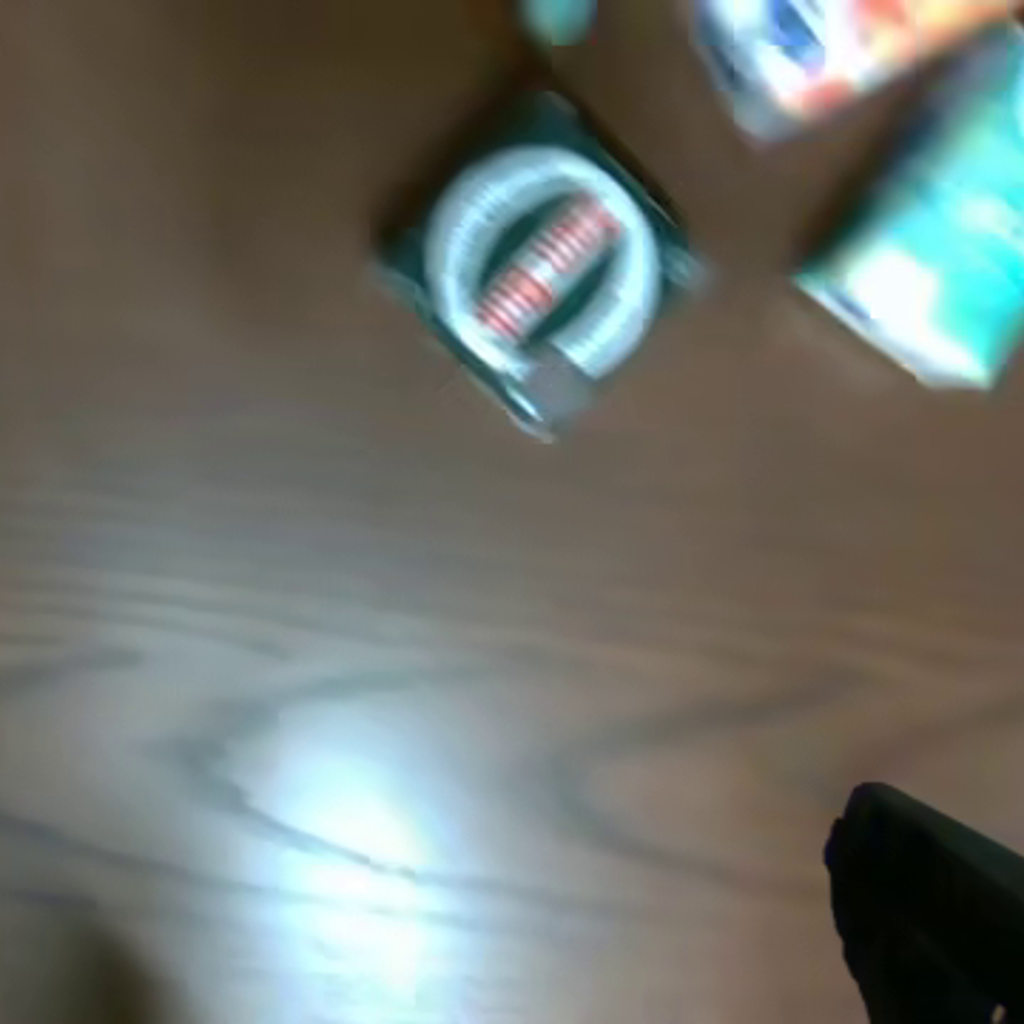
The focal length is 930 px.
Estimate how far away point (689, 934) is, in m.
0.301
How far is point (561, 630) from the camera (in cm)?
27.9
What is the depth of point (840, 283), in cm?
23.9
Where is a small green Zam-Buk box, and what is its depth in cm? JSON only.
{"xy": [536, 260], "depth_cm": 23.3}
